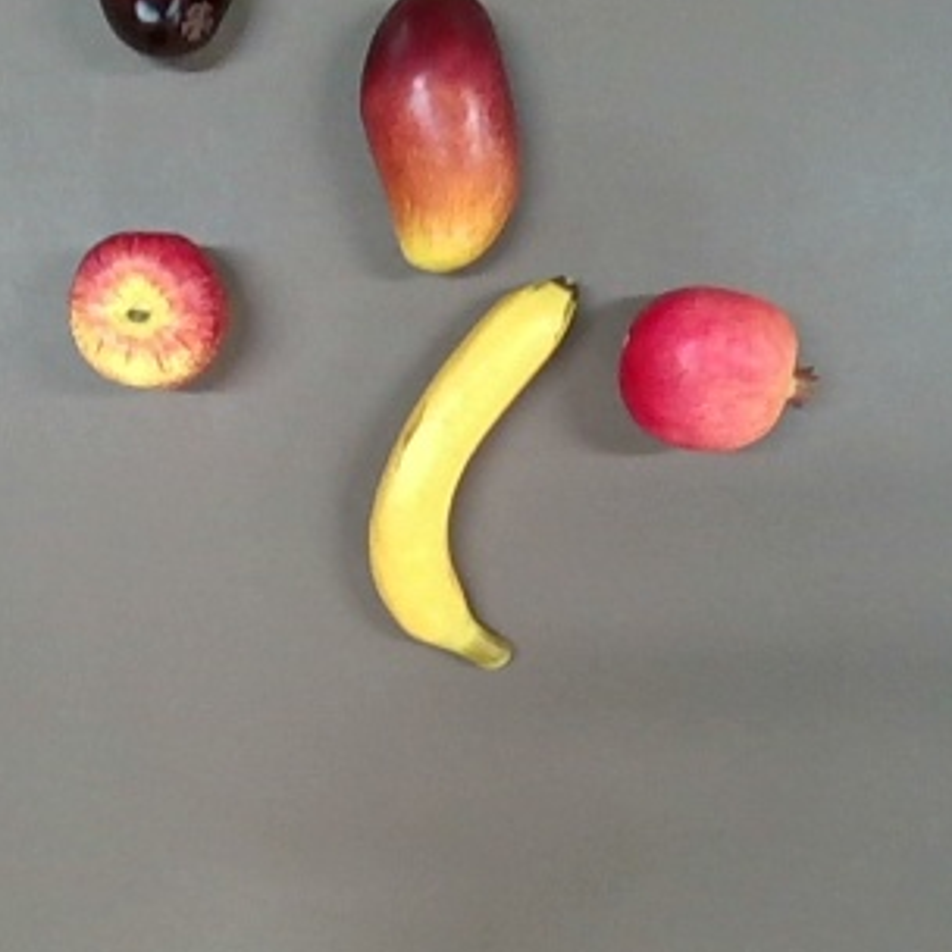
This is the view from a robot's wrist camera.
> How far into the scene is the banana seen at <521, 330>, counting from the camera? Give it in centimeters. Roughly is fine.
Estimated at 56 cm.
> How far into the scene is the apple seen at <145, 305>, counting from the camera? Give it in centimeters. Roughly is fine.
Estimated at 54 cm.
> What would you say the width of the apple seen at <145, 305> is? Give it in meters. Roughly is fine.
I'd put it at 0.07 m.
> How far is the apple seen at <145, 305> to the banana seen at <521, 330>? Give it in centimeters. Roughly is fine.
17 cm
